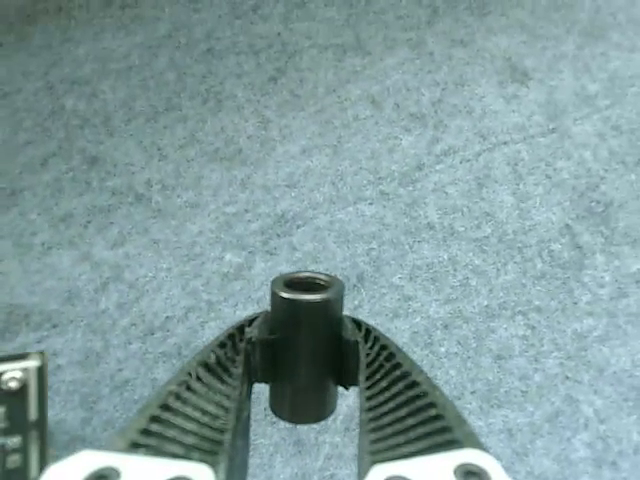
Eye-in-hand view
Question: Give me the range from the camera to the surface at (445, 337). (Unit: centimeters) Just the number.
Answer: 20.3

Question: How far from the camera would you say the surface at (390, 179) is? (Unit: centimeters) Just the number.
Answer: 23.8

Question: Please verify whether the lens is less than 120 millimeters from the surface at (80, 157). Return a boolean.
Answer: False

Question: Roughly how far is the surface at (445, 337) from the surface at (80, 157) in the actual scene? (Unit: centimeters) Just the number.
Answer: 22.3

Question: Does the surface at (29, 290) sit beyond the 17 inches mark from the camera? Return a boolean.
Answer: False

